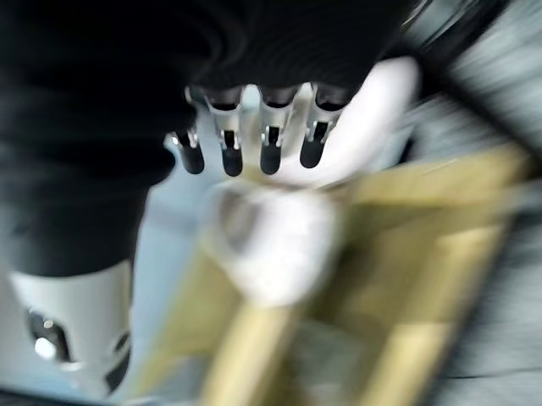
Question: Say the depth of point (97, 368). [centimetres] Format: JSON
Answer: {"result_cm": 7.5}

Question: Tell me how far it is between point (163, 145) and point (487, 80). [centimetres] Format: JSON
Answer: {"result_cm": 38.9}

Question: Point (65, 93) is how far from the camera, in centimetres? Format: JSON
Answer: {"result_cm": 4.4}

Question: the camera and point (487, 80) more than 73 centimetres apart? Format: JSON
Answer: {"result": false}

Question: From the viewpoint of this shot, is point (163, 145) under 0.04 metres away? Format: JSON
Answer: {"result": false}

